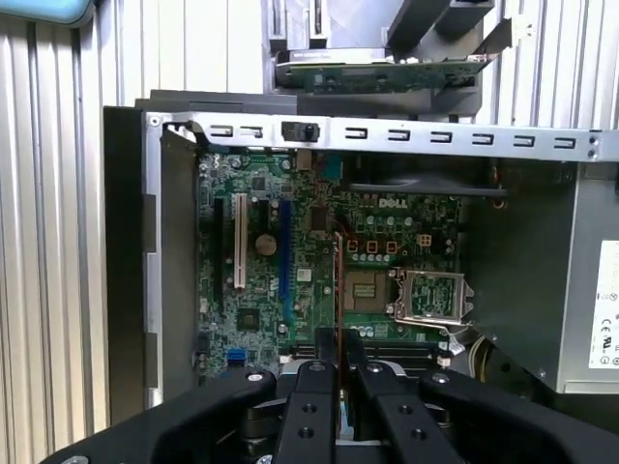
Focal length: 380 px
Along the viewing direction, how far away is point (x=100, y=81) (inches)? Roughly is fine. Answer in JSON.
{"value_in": 14}
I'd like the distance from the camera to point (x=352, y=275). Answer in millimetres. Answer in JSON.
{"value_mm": 362}
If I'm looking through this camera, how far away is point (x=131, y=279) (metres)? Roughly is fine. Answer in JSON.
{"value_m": 0.20}
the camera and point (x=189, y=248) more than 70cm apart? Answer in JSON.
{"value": false}
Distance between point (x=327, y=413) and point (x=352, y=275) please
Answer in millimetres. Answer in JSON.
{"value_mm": 274}
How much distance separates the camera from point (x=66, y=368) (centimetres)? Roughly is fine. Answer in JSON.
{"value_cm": 38}
